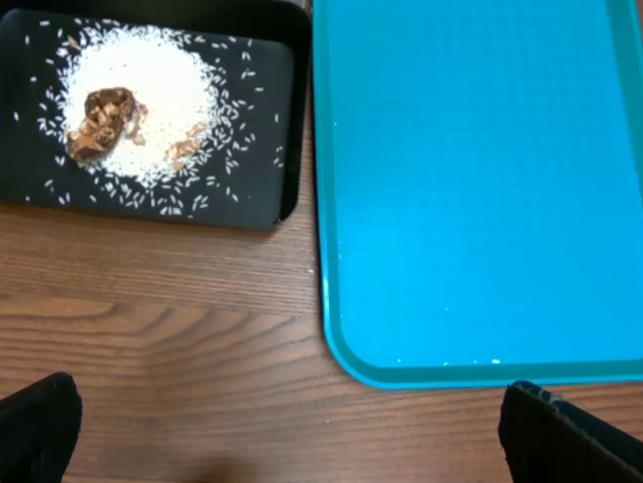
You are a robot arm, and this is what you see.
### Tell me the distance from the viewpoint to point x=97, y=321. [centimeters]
31.6 cm

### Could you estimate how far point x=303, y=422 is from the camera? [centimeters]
32.6 cm

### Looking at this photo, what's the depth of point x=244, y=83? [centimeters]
36.8 cm

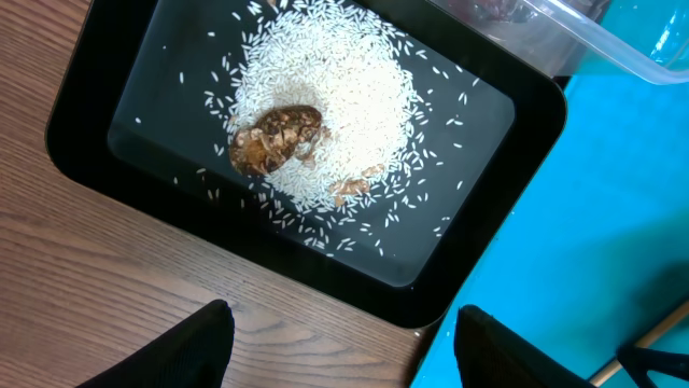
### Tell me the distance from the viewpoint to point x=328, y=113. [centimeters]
23.6 cm

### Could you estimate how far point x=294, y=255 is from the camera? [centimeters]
25.6 cm

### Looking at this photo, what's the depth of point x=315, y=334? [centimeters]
28.7 cm

